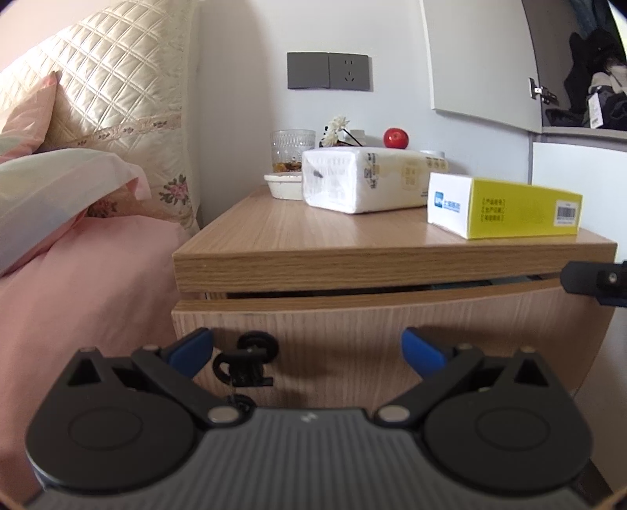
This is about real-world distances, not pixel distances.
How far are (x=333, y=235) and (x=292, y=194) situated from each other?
170 mm

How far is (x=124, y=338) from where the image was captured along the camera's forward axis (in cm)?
22.0

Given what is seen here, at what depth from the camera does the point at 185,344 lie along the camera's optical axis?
109 millimetres

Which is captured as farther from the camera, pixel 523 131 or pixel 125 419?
pixel 523 131

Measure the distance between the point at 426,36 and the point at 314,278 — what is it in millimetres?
658

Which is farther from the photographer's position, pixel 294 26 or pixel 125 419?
pixel 294 26

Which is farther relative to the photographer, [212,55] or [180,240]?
[212,55]

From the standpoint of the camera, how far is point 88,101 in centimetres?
35.8

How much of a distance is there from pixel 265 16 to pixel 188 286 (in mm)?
616

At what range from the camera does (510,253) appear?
0.539 ft

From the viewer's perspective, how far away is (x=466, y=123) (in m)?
0.562

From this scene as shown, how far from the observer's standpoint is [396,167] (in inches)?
9.67

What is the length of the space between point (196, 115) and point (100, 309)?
459mm

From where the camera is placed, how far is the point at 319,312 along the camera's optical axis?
0.462 ft

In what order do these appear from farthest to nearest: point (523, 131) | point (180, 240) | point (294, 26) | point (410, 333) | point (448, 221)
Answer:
point (523, 131) → point (294, 26) → point (180, 240) → point (448, 221) → point (410, 333)

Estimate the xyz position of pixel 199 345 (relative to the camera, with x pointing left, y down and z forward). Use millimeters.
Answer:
(50, 37, 119)

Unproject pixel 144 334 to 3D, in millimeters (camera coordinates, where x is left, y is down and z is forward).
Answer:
(171, 75, 255)

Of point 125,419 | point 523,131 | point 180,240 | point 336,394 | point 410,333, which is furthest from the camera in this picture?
point 523,131

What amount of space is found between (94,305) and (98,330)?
2.5 cm

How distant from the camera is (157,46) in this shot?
1.176 feet

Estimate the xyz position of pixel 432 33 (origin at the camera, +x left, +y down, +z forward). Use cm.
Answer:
(-27.7, -51.6, 46.3)

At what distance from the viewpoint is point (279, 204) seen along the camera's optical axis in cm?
31.1

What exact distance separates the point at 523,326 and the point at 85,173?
1.428 feet
